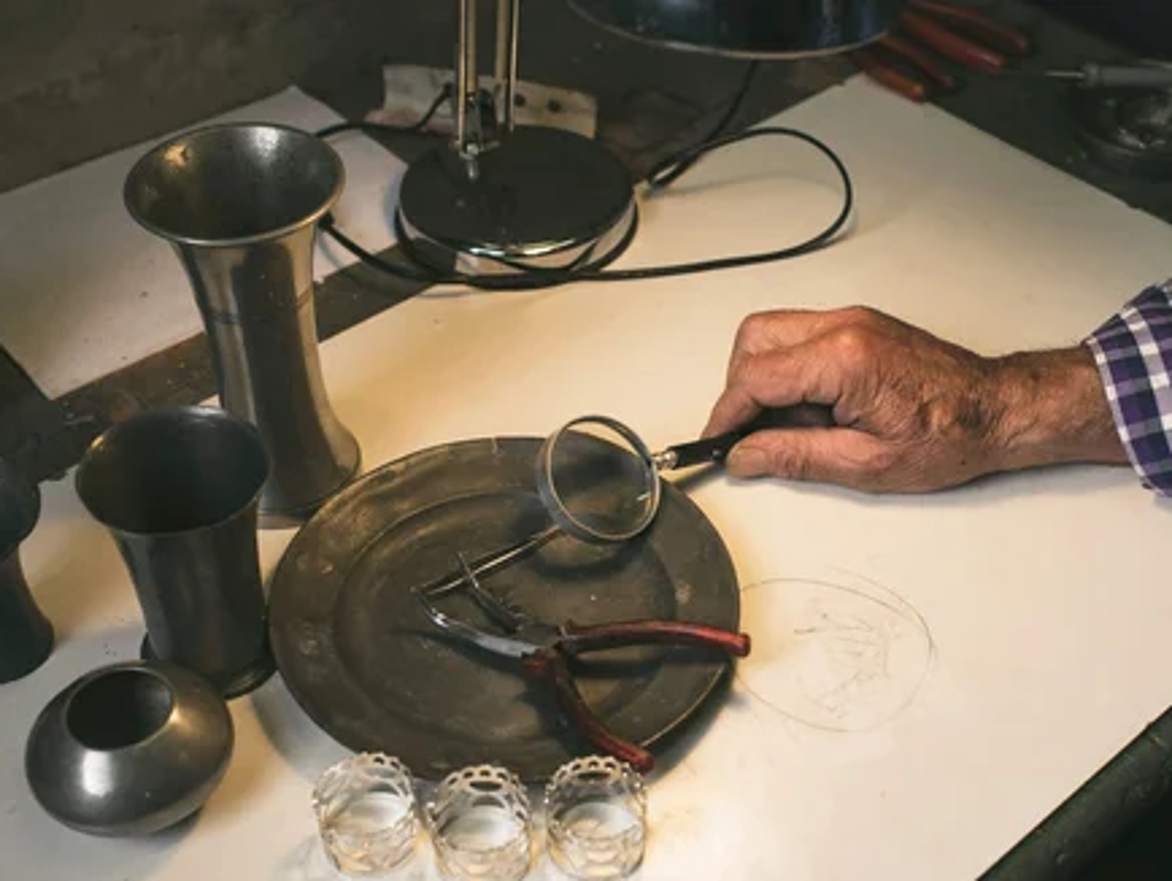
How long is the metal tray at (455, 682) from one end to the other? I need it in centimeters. 21.8 cm
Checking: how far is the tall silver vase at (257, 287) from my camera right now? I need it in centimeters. 101.7 cm
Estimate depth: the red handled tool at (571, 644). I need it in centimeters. 101.8 cm
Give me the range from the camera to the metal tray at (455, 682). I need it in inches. 40.3 in
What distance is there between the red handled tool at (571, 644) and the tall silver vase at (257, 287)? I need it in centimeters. 21.6 cm
